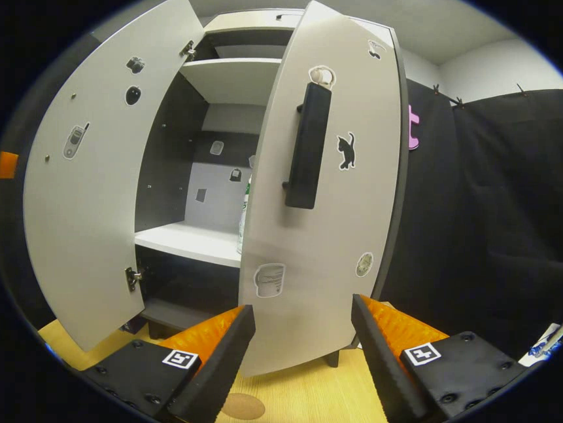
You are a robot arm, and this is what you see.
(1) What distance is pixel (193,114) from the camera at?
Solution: The picture puts pixel (193,114) at a depth of 20.3 inches.
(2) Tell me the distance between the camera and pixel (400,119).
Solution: The z-distance from the camera to pixel (400,119) is 13.0 inches.
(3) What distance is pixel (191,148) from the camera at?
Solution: Pixel (191,148) sits 22.9 inches from the camera.
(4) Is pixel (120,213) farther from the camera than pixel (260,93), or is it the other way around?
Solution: Ranking pixel (120,213) and pixel (260,93) by depth, the farther comes out as pixel (260,93).
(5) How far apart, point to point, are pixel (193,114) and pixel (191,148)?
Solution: The distance from pixel (193,114) to pixel (191,148) is 4.9 inches.
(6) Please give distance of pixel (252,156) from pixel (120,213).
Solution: The distance from pixel (252,156) to pixel (120,213) is 17.2 inches.
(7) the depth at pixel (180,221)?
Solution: The camera sees pixel (180,221) at a depth of 23.2 inches.
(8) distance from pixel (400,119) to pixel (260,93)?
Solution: The vector from pixel (400,119) to pixel (260,93) has a length of 15.6 inches.
